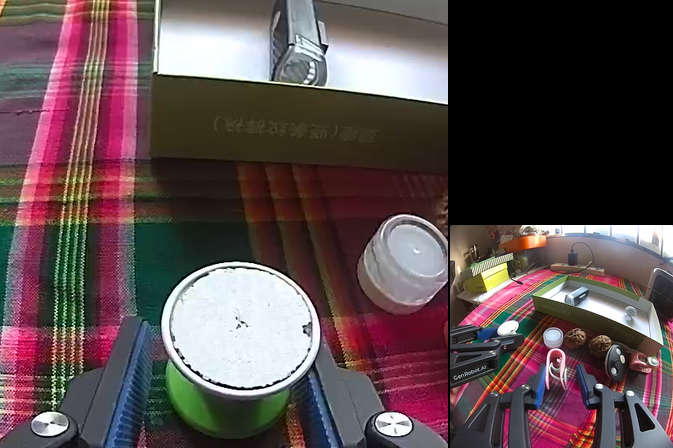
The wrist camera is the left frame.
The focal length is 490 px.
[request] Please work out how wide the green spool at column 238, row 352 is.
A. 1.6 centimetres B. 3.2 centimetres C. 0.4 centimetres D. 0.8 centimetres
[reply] B.
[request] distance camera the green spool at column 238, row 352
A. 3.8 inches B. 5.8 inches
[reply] A.
